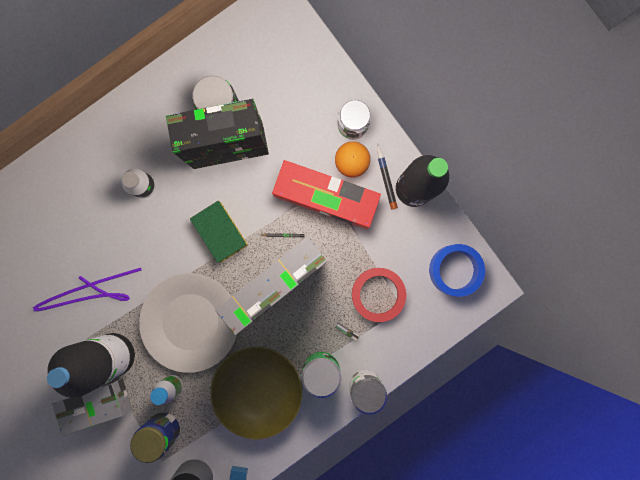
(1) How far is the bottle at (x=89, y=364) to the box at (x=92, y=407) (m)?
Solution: Measured in 3D, the distance from the bottle at (x=89, y=364) to the box at (x=92, y=407) is 0.21 meters.
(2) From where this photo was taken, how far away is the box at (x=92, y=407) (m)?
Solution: The estimated depth of the box at (x=92, y=407) from the camera is 1.37 meters.
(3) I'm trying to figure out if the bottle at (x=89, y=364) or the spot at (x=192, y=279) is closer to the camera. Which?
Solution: Of the spot at (x=192, y=279) and the bottle at (x=89, y=364), the one nearer the lens is the bottle at (x=89, y=364).
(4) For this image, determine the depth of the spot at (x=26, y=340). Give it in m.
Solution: From the lens, the spot at (x=26, y=340) is about 1.45 meters away.
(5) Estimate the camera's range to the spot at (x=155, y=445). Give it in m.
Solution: Measured from the camera, the spot at (x=155, y=445) is 1.31 meters away.
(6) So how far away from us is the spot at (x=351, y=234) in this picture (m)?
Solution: Looking through the camera, the spot at (x=351, y=234) is about 1.46 meters away.
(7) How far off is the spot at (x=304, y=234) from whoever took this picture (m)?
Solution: The spot at (x=304, y=234) has a depth from the camera of 1.46 meters.
